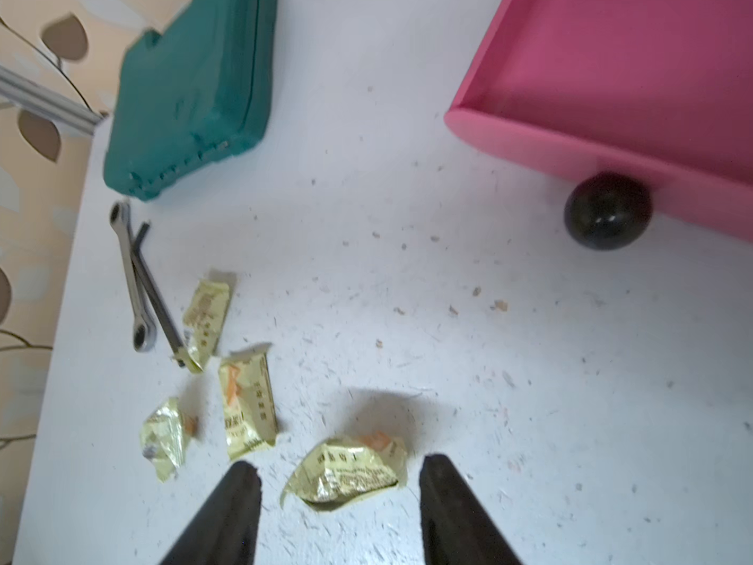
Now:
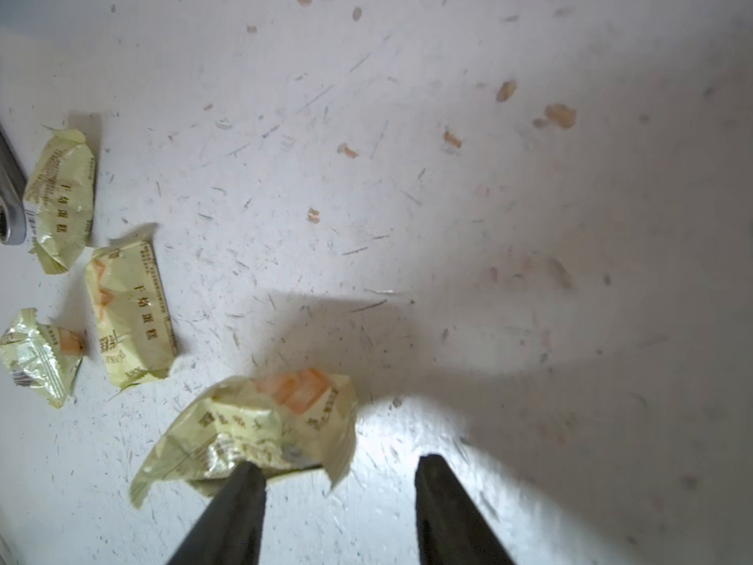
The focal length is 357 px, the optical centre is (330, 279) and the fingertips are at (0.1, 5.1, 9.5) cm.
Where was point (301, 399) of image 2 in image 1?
[378, 445]
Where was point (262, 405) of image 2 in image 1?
[358, 445]
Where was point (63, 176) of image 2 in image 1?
[211, 310]
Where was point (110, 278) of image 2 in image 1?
[242, 377]
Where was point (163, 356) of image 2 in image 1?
[270, 432]
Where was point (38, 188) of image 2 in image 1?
[194, 317]
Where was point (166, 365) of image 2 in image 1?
[272, 438]
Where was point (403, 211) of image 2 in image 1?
[430, 345]
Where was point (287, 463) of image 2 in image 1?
[369, 485]
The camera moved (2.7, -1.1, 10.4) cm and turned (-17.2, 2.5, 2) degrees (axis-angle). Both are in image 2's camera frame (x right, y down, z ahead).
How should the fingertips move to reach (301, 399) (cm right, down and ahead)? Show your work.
Same point in image 1: (378, 445)
Lens distortion: small, but non-square pixels can throw off triangulation
Depth by eye ~ 10.1 cm
Right of the camera ~ -0.8 cm
Down from the camera ~ 3.2 cm
Offset = (right, down, depth) - fingertips = (-0.8, 3.2, 10.1) - (0.1, 5.1, 9.5) = (-0.9, -1.9, 0.6) cm
Between the fingers? maybe
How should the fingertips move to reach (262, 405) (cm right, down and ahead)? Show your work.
Same point in image 1: (358, 445)
Lens distortion: small
With the camera's turn undone = (358, 445) rotated by (17.2, -2.5, -2) degrees = (344, 327)
Shift in x = 344 - 262 = 82 px
Pixels from centre = 344 - 330 = 14 px
Depth = (focal length * move right - pixels from centre * move ahead) / shift = (357 * 2.7 - 14 * 10.4) / 82 = (963.9 - 145.6) / 82 = 818.3 / 82 = 10.0 cm
Right of the camera ~ -1.9 cm
Down from the camera ~ 3.3 cm
Offset = (right, down, depth) - fingertips = (-1.9, 3.3, 10.0) - (0.1, 5.1, 9.5) = (-2.0, -1.8, 0.5) cm
Between the fingers? maybe
